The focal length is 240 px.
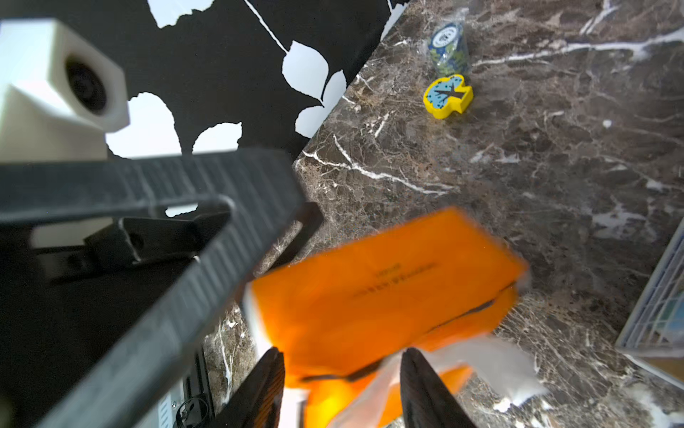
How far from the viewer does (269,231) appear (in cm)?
5.0

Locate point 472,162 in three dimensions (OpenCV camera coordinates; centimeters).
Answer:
(14.6, -5.8, 26.1)

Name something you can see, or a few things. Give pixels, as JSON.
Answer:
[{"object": "loose tissue sheet", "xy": [481, 362]}]

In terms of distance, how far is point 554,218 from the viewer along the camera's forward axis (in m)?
0.20

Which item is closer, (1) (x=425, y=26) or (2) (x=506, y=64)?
(2) (x=506, y=64)

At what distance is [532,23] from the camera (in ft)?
0.91

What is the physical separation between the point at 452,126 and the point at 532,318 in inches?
8.10

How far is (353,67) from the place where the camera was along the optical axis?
0.47m

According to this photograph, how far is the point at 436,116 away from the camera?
305 mm

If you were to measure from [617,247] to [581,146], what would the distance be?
8.6cm

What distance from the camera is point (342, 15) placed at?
41.6cm

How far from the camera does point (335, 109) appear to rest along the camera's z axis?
0.44 meters

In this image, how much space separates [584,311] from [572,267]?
3.0 cm

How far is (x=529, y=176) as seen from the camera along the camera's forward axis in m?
0.23

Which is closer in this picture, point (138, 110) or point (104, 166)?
point (104, 166)

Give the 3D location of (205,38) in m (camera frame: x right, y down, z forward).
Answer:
(-0.187, -0.238, 0.336)

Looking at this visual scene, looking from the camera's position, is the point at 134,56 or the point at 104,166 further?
the point at 134,56

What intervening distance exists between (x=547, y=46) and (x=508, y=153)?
0.409ft
